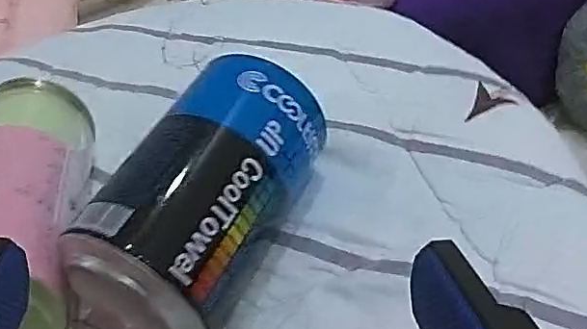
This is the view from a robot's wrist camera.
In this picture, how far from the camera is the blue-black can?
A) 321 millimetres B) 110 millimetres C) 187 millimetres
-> C) 187 millimetres
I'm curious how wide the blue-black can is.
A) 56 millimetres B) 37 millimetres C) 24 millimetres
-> A) 56 millimetres
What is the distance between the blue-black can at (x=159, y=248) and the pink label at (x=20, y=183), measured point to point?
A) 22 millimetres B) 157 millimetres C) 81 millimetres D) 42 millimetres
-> C) 81 millimetres
